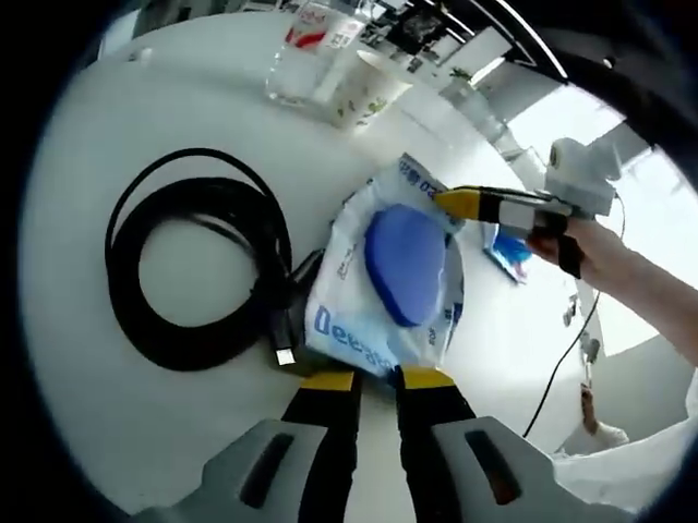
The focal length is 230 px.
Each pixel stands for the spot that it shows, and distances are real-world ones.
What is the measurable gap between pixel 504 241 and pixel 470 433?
321 millimetres

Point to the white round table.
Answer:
(99,141)

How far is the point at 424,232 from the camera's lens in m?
0.19

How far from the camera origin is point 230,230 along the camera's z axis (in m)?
0.11

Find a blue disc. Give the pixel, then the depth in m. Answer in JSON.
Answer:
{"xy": [407, 265], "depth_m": 0.162}

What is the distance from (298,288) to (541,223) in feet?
0.67

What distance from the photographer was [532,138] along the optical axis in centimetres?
257.0

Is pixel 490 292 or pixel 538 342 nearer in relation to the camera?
pixel 490 292

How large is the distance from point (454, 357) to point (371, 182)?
0.16 m

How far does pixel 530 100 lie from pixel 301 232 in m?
5.03

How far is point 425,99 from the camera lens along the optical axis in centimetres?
52.0

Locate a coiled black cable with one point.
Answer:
(195, 274)

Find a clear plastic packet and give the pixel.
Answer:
(359,316)

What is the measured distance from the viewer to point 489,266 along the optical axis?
0.915 ft

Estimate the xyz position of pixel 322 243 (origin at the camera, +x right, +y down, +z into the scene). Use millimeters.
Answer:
(-32, -16, 146)

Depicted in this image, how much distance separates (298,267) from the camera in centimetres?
12.5

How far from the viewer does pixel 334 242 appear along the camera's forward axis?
5.08 inches

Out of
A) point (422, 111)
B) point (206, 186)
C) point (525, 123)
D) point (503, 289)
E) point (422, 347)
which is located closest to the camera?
point (206, 186)

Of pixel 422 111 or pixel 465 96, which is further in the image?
pixel 465 96

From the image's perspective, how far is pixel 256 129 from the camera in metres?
0.15

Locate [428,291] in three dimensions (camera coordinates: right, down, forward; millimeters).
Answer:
(41, 17, 165)
